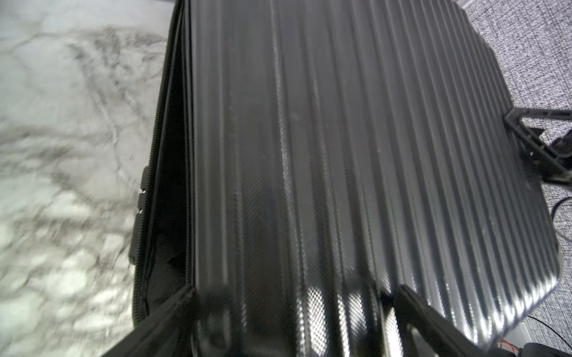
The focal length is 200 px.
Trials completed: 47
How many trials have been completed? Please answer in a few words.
47 trials
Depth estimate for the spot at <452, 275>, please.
121 mm
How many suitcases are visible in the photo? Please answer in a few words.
One suitcase
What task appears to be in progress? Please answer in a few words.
Opening or closing a suitcase
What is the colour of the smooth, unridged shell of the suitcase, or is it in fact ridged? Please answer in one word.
Ridged
